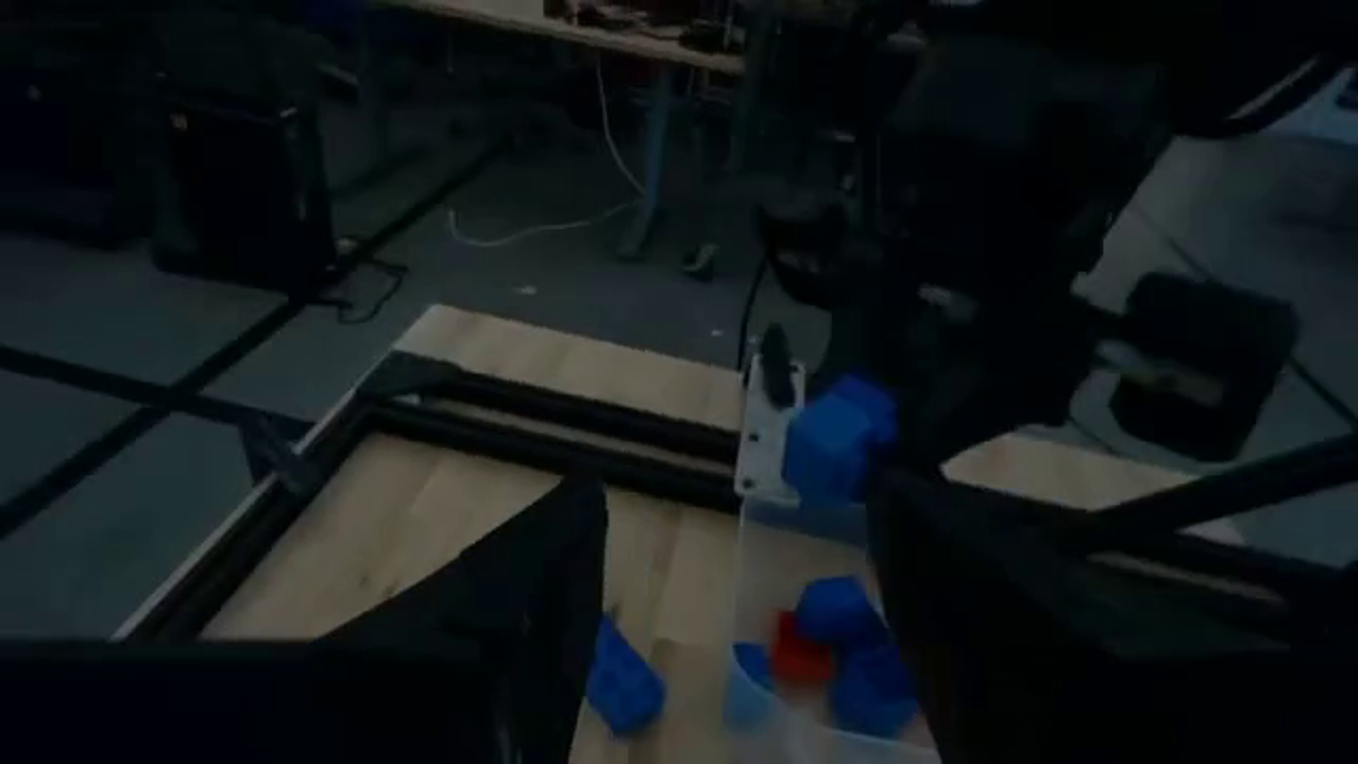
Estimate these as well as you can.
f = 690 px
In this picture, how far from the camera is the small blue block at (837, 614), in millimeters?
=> About 389mm.
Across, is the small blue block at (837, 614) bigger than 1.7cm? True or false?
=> True.
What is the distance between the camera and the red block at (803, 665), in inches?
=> About 15.7in.
